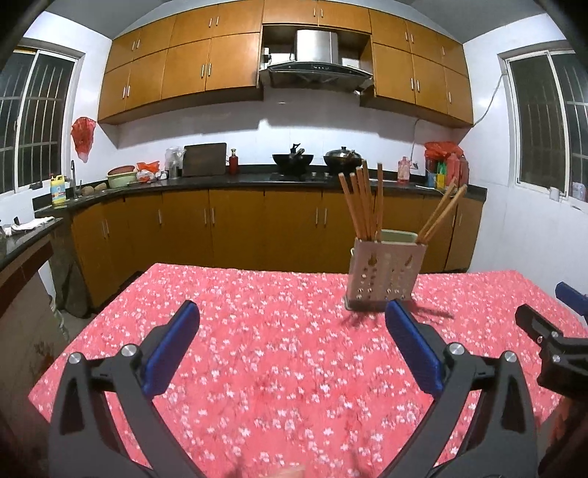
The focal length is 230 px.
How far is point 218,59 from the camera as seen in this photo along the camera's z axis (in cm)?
125.7

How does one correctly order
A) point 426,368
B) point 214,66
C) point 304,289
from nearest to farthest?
1. point 426,368
2. point 304,289
3. point 214,66

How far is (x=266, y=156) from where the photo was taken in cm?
187.6

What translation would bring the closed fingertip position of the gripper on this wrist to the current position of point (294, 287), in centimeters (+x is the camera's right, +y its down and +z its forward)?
(0.4, 6.7, 34.8)

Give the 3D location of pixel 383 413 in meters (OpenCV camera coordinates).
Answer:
(0.107, 0.205, 0.194)

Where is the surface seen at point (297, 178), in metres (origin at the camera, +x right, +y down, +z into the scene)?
(0.029, -0.414, 1.495)

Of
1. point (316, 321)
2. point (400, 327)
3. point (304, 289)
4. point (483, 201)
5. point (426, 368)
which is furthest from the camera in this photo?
point (483, 201)

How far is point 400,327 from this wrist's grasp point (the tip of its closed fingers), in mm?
64

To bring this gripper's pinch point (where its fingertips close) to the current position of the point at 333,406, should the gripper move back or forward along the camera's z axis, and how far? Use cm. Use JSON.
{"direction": "forward", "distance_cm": 8.1}

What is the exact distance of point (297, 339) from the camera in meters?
0.329

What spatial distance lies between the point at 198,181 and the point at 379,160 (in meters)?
1.578

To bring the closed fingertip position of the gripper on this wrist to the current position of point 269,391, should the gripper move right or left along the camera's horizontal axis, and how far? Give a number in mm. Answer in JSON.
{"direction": "left", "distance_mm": 29}

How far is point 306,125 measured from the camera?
5.917 feet

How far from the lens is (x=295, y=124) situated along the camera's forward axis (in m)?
1.799

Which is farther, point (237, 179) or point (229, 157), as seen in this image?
point (229, 157)

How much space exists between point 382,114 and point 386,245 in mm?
1980

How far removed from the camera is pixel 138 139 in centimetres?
173.9

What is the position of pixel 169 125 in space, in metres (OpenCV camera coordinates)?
(-1.187, -1.094, 1.732)

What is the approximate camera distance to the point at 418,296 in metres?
0.438

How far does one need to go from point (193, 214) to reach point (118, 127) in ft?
5.240

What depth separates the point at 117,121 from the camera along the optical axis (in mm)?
1526

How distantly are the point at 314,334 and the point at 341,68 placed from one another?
1.699m

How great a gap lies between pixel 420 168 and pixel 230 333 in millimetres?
2291

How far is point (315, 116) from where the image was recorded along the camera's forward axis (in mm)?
1780

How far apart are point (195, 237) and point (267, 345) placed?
1374 mm

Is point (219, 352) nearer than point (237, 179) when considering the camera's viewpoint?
Yes

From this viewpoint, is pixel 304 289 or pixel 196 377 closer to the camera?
pixel 196 377
